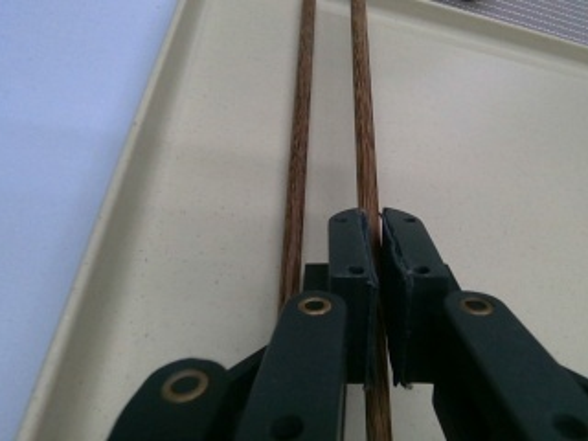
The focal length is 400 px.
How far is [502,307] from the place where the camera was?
6.8 cm

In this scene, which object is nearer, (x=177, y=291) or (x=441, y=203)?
(x=177, y=291)

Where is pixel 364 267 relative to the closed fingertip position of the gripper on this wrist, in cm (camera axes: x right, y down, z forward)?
(-0.6, 0.2, -3.3)

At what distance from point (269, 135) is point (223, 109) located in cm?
2.0

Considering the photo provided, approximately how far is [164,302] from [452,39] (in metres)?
0.21

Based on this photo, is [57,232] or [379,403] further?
[57,232]

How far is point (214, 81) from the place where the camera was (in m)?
0.16

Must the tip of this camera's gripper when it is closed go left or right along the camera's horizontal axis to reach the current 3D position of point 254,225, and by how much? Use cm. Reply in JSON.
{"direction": "left", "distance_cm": 3.3}

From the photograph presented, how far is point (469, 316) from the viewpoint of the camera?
0.216 feet

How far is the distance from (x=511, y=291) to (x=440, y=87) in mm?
111

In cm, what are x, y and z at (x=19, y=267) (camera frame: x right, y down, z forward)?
(-7.0, 1.2, 10.9)

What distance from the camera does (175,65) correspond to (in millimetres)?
155

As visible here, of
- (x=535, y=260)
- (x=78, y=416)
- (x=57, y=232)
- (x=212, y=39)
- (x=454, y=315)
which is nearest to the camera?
(x=454, y=315)

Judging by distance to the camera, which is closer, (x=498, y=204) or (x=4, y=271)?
(x=4, y=271)

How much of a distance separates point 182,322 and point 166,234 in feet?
0.09

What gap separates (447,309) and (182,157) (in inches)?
4.03

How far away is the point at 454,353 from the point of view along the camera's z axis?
0.06 m

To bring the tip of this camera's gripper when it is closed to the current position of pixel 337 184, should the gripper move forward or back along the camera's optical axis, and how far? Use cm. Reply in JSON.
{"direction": "forward", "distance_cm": 3.2}

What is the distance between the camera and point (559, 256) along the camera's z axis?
14.8 cm

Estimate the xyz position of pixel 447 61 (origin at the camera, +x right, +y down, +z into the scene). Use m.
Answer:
(0.084, -0.087, 0.210)

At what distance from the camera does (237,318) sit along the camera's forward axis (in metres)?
0.11

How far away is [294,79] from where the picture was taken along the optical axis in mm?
174

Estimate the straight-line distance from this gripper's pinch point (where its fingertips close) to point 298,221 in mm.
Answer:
27

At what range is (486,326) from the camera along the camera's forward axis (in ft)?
0.21

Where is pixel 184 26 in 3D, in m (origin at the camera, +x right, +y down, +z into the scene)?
(-0.044, -0.079, 0.166)

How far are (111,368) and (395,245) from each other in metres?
0.07

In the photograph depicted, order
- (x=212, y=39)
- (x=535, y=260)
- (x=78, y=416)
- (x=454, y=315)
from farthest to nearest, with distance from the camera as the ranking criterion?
(x=212, y=39)
(x=535, y=260)
(x=78, y=416)
(x=454, y=315)
